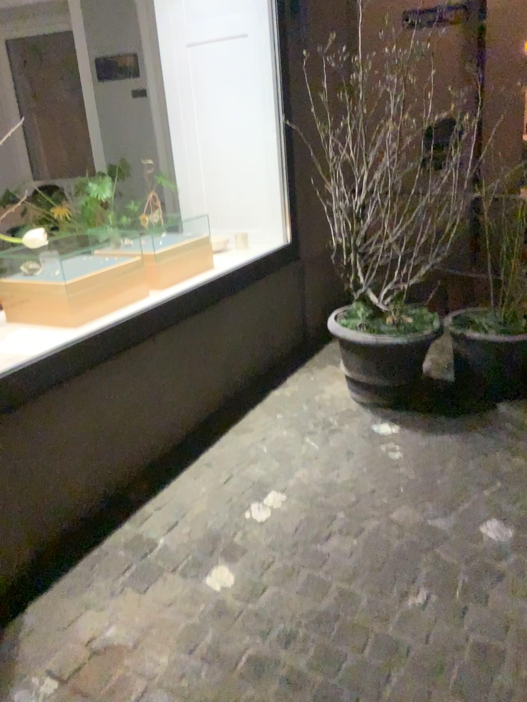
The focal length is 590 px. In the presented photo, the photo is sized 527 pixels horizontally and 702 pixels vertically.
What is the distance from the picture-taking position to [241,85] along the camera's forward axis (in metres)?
3.41

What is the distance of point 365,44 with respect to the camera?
254 centimetres

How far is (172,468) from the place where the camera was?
252 centimetres

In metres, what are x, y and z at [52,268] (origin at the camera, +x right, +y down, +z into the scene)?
(-0.80, -0.28, 2.23)

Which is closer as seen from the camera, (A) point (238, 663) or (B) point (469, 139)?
(A) point (238, 663)

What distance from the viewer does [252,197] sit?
3.59m

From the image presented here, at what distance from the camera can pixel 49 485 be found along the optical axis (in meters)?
1.99

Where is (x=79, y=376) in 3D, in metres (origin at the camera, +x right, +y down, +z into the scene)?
(-0.65, 0.12, 2.09)

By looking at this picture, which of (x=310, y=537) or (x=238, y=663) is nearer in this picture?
(x=238, y=663)

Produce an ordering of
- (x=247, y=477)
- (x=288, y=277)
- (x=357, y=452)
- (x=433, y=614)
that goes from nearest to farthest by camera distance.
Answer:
(x=433, y=614)
(x=247, y=477)
(x=357, y=452)
(x=288, y=277)

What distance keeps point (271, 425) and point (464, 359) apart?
1018 mm

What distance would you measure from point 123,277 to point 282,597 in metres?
1.50

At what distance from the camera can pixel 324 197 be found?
361 centimetres

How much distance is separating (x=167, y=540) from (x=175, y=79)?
9.14ft

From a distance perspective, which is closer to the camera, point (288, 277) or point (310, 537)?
point (310, 537)

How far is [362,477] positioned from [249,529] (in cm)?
55

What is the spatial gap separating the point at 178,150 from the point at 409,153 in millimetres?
1700

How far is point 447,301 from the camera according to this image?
3.54m

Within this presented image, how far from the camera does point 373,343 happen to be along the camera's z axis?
105 inches

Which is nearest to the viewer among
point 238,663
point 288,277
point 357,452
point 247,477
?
point 238,663

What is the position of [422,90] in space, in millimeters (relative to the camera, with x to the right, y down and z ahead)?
(632, -997, 2309)

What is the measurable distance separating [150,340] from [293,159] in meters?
1.83

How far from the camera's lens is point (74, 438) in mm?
2086
